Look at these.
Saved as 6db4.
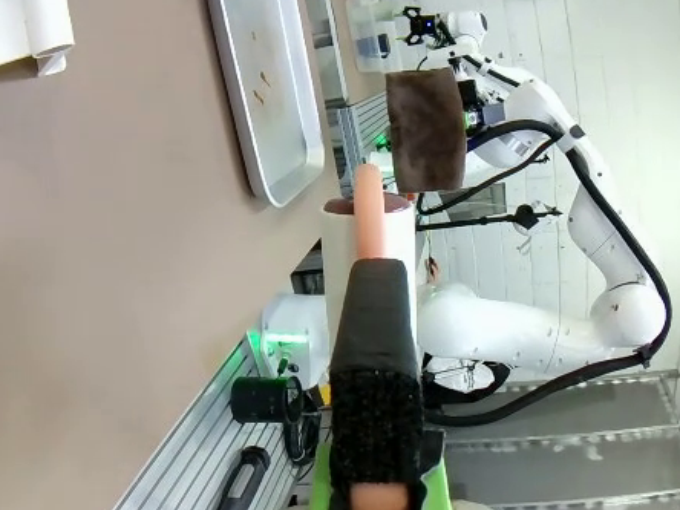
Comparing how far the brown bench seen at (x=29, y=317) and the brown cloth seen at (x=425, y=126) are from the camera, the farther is the brown cloth.
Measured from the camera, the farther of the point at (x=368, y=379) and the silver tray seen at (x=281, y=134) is the silver tray seen at (x=281, y=134).
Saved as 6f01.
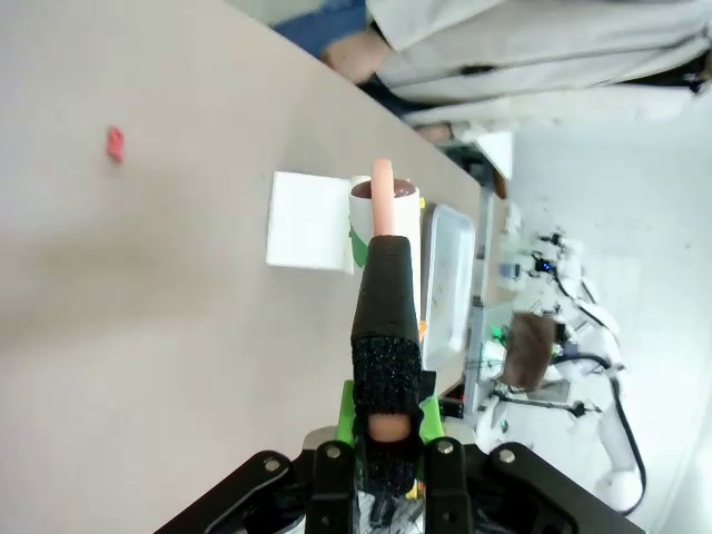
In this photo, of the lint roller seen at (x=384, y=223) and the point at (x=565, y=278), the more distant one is the point at (x=565, y=278).
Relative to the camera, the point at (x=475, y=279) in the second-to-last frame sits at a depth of 3.709 m.
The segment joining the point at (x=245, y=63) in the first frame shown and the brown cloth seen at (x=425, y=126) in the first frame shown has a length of 0.256 m.
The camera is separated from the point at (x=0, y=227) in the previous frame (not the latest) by 0.320 m.
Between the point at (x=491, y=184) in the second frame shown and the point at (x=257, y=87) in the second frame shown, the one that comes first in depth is the point at (x=257, y=87) in the second frame shown.
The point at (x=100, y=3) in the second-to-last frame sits 0.427 m from the camera.
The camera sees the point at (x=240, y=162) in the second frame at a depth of 0.387 m.
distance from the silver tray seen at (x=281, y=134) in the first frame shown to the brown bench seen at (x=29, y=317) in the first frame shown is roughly 0.541 m
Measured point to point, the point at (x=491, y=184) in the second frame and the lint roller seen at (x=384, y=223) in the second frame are 3.566 m apart.
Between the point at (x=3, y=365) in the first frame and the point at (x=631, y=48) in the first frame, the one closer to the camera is the point at (x=3, y=365) in the first frame.
